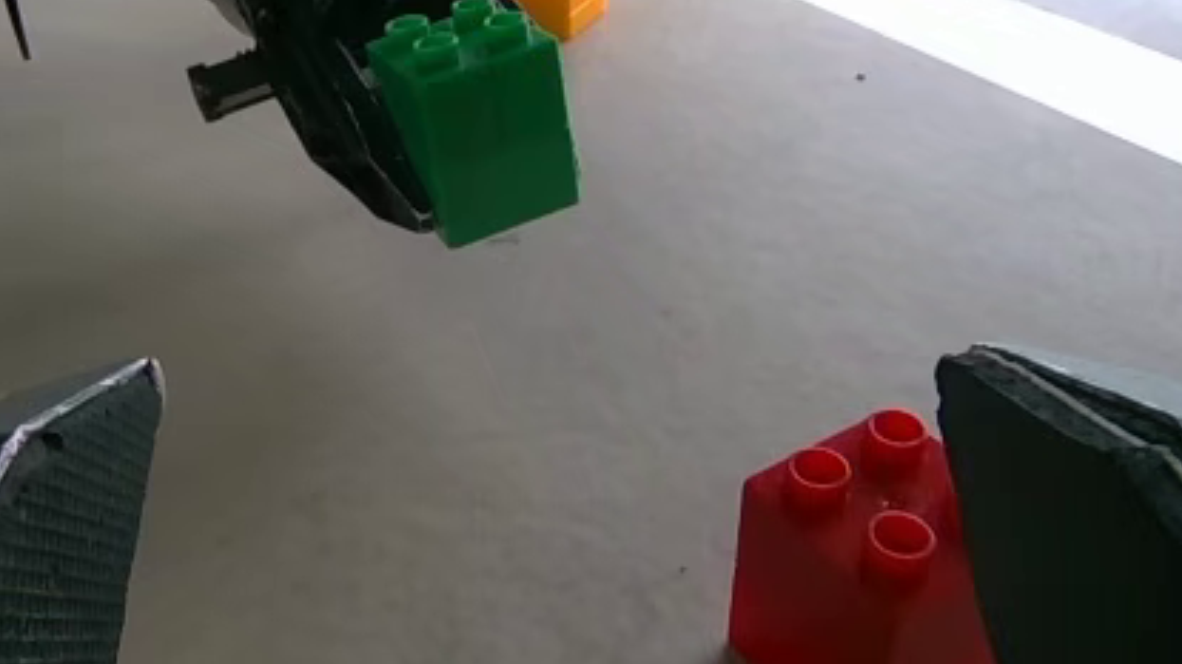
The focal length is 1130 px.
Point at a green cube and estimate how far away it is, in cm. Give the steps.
Location: (468, 81)
Edges: (450, 19), (527, 221)
Size in pixels = √((527 - 450)² + (221 - 19)²) = 216 px
True size ≈ 4.5 cm
Depth = focal length × true size / size in pixels = 1130 × 4.5 / 216 = 23.5 cm
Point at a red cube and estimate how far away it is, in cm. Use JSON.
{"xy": [855, 608], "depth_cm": 15.1}
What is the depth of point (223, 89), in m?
0.281
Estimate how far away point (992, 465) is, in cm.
9.0
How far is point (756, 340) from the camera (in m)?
0.247
